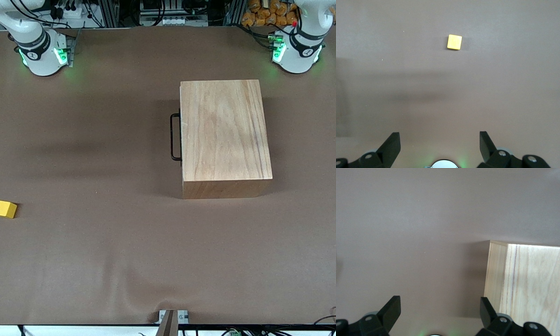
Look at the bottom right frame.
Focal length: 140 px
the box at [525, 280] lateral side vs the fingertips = Right.
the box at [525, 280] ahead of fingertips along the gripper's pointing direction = 28.6 centimetres.
